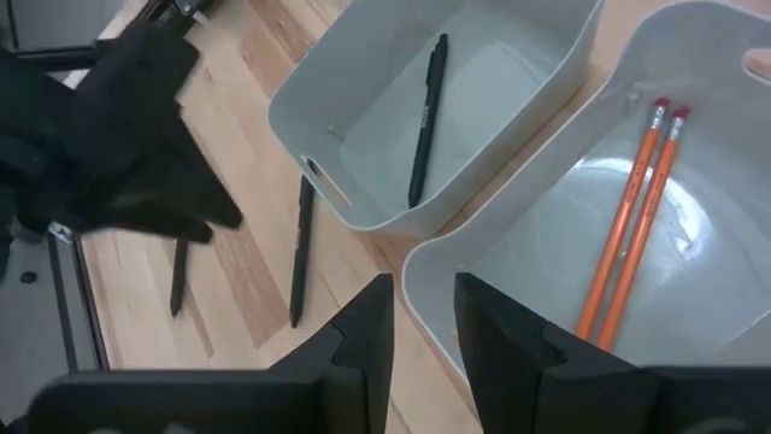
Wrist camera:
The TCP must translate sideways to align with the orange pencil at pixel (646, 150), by 14.3 centimetres right.
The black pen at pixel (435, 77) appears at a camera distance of 30.8 centimetres.
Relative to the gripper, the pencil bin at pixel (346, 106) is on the left.
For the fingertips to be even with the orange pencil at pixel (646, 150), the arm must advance 13.4 centimetres.
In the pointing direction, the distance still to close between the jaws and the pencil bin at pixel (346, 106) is 23.6 centimetres.
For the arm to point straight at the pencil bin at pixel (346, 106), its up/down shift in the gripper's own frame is 3.0 centimetres up.
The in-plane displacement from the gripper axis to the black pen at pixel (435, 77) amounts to 2.8 centimetres right and 5.2 centimetres up.
